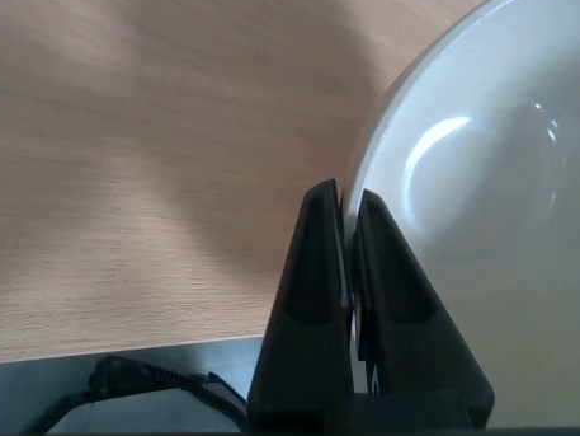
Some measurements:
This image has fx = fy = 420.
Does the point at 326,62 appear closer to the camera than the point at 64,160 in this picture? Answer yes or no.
No.
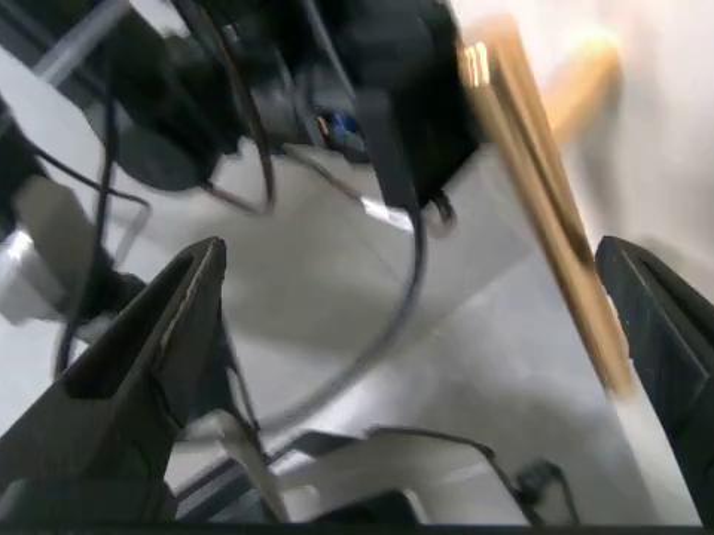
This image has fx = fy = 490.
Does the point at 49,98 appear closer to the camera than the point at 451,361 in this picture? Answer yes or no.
Yes.
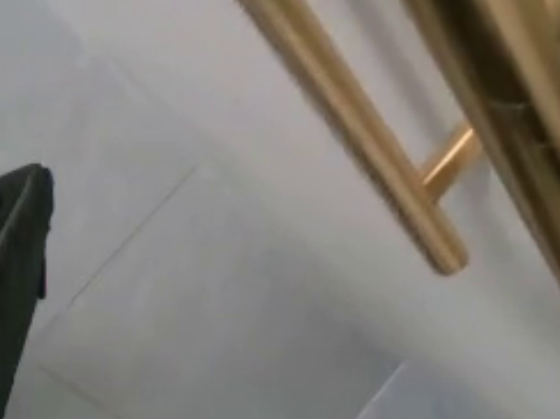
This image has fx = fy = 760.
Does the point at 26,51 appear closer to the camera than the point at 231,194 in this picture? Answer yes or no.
Yes.
